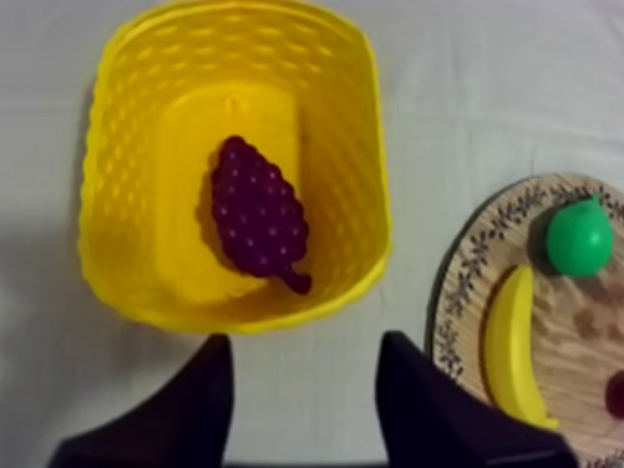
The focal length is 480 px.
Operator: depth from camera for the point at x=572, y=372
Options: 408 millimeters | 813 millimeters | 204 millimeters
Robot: 408 millimeters
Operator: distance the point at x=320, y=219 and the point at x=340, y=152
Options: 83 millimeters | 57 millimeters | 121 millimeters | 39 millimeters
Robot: 57 millimeters
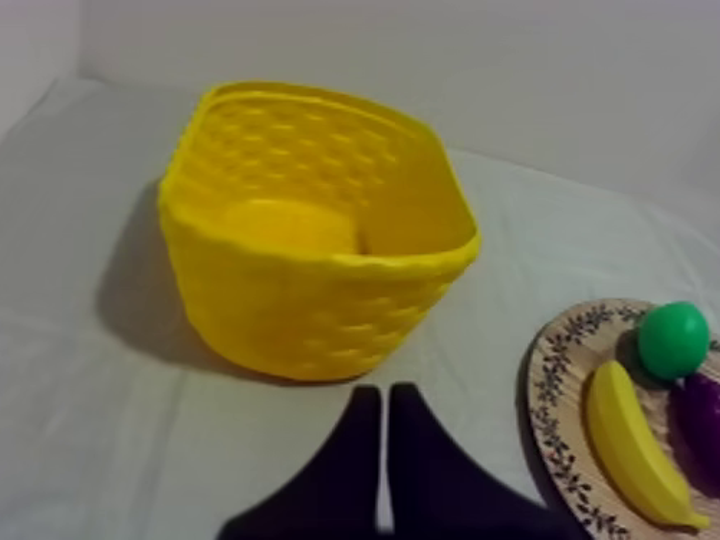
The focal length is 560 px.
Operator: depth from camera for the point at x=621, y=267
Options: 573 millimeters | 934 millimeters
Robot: 573 millimeters
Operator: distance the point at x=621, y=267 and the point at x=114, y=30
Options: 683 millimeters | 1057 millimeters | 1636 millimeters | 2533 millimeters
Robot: 683 millimeters
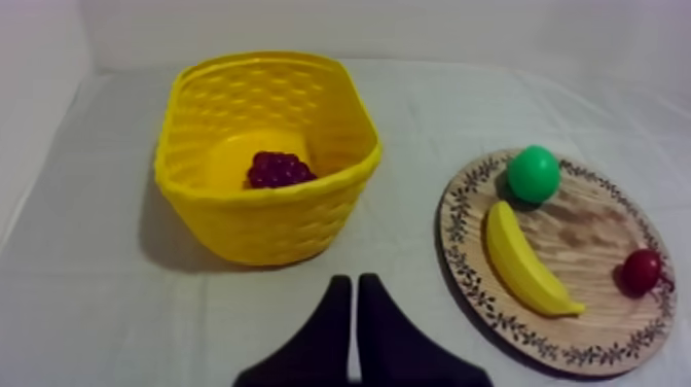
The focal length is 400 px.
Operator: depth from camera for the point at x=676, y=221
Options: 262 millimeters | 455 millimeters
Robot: 455 millimeters
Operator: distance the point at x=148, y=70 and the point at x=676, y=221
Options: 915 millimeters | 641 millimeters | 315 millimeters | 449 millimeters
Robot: 915 millimeters
